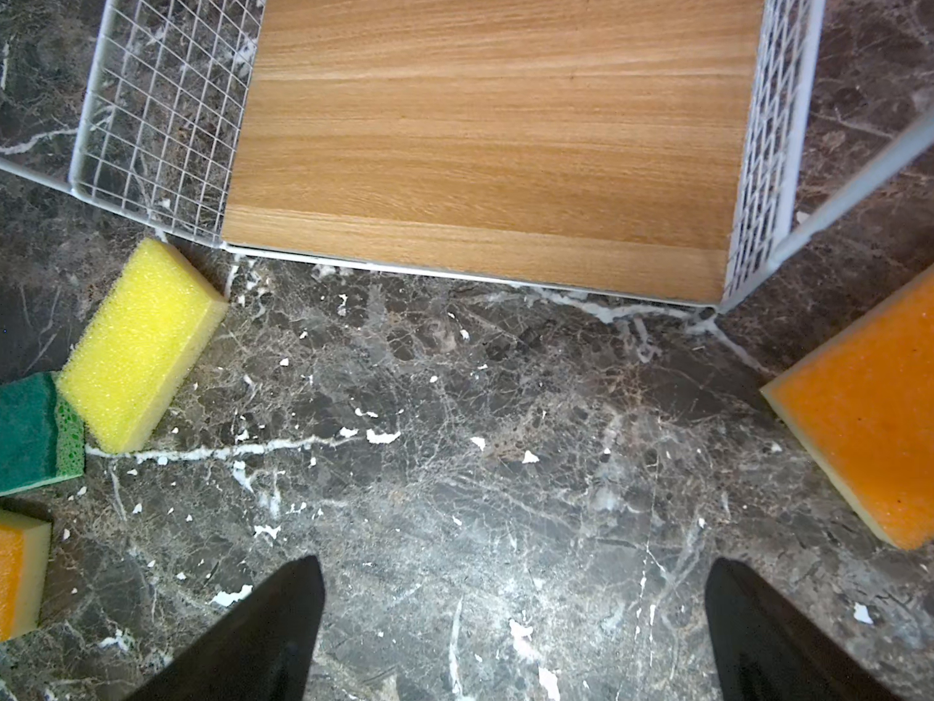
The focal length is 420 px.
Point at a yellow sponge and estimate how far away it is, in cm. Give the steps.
Location: (159, 314)
Opposite edges: (89, 428), (190, 265)
Apparent size = √((190 − 89)² + (428 − 265)²) = 192 px
Real size ≈ 12.0 cm
Distance = focal length × real size / apparent size = 420 × 12.0 / 192 = 26.2 cm
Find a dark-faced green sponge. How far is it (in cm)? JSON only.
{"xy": [36, 432], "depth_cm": 28.2}
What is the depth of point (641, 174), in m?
0.20
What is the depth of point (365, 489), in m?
0.23
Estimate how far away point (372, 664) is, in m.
0.23
